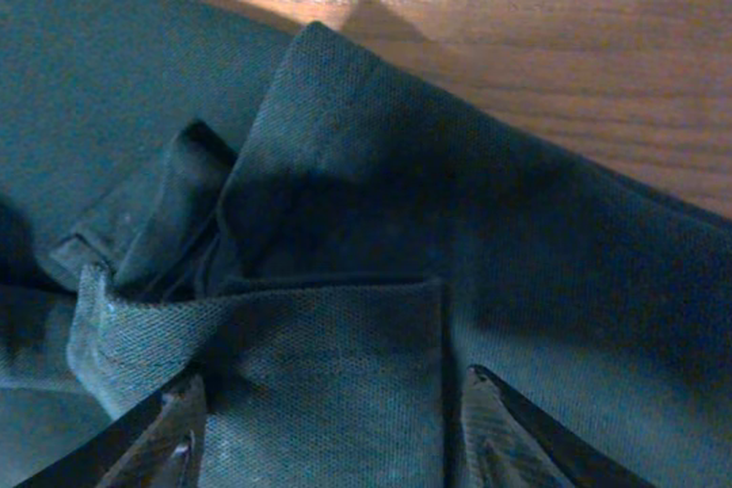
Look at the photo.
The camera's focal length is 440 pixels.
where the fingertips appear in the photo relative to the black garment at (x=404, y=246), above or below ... below
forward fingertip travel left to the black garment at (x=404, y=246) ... 1.6 inches
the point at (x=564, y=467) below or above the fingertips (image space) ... below
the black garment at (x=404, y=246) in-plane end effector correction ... 0.8 inches right, 0.7 inches up
